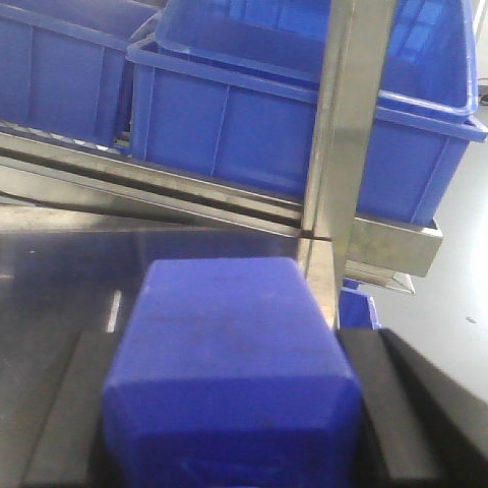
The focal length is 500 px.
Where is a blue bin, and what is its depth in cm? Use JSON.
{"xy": [231, 390], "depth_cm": 7.7}
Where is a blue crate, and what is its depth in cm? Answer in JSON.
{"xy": [240, 127], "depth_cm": 71.0}
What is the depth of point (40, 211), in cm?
69.6
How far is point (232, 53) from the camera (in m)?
0.915
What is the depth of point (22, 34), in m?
0.717
